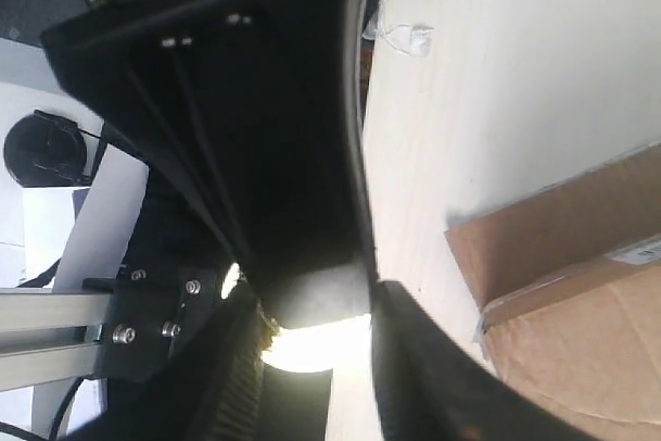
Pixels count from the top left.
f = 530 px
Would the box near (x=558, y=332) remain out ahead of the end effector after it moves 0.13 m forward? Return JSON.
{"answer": false}
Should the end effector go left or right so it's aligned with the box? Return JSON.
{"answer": "right"}
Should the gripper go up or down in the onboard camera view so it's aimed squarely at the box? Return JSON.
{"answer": "down"}
